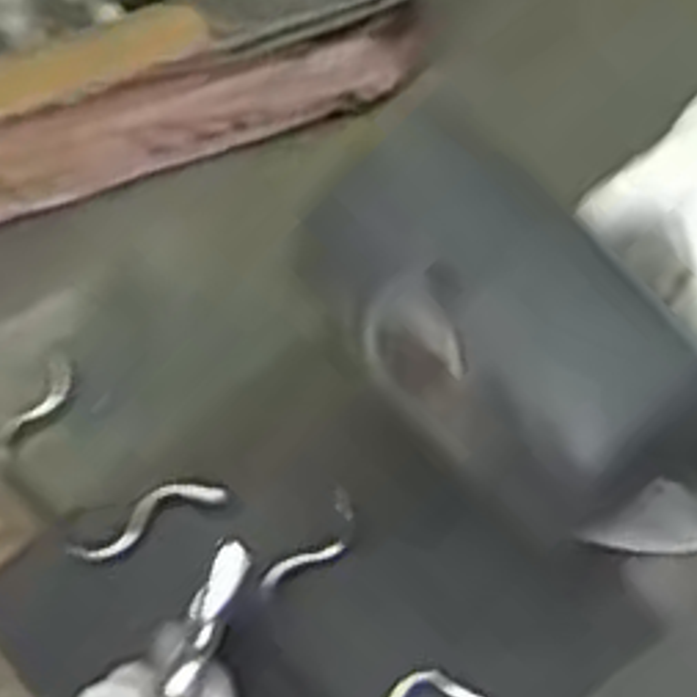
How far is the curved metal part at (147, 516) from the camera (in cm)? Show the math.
Edges: (71, 555), (215, 484)
Physical size: about 6.1 cm
Size in the image = sqrt((215 - 71)^2 + (555 - 484)^2) = 161 px
Focal length: about 1560 px
Depth = focal length * physical size / size in the image = 1560 * 6.1 / 161 = 59.1 cm
